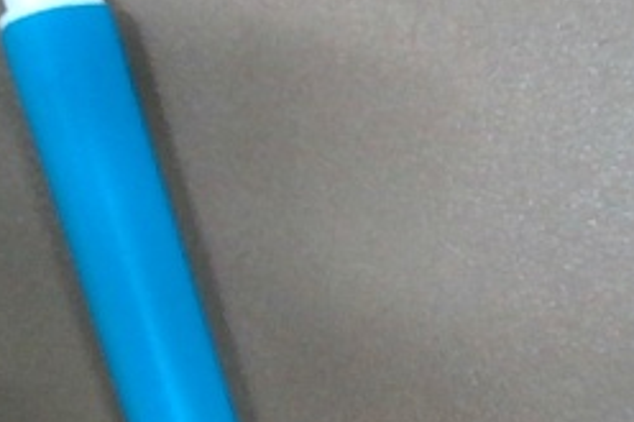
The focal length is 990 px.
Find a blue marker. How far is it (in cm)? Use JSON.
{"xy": [60, 34], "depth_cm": 13.1}
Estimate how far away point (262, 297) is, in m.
0.150
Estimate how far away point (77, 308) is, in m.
0.150
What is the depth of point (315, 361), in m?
0.151
